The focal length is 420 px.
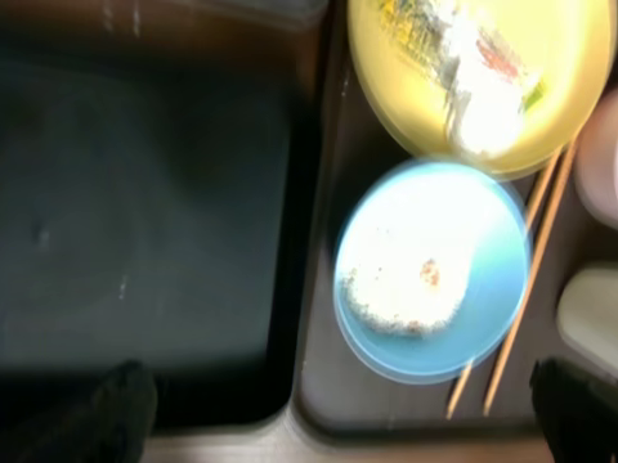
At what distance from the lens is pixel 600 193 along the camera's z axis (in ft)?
0.884

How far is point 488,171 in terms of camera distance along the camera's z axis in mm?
259

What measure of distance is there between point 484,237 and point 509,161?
0.053 meters

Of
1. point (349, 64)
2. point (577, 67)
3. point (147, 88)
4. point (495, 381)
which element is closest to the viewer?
point (147, 88)

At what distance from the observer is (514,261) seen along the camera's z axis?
260 millimetres

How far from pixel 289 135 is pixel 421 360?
0.159 metres

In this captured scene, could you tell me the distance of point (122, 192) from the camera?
0.753 ft

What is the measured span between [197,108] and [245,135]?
0.094ft

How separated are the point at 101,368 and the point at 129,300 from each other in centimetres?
4.2

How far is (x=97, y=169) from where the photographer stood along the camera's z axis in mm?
225

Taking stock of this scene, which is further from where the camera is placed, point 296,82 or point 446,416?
point 446,416

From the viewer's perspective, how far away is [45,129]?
21.8 centimetres

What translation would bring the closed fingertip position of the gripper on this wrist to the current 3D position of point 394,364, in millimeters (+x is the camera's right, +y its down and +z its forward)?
(45, 45, 150)

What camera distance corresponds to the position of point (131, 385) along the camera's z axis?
9.0 centimetres

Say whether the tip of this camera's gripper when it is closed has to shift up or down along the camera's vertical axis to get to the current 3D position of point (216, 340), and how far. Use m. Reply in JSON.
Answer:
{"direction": "down", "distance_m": 0.030}

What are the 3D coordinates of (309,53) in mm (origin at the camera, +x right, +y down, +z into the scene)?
(1, -103, 242)

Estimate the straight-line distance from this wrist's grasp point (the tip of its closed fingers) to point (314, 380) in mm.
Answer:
185

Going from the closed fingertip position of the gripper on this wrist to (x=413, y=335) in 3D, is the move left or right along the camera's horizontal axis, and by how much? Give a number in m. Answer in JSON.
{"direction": "right", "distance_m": 0.063}

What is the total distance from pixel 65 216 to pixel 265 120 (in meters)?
0.117

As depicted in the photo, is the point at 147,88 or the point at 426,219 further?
the point at 426,219

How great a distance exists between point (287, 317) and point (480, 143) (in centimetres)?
15.4

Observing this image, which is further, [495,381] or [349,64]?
[495,381]

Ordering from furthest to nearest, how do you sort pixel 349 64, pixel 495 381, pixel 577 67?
pixel 495 381, pixel 577 67, pixel 349 64

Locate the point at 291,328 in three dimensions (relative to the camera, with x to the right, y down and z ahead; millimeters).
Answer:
(-10, 57, 247)

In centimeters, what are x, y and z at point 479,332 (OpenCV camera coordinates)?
(11.2, 6.6, 26.6)

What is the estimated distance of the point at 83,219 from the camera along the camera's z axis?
22.7 cm

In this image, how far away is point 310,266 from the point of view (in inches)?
9.95
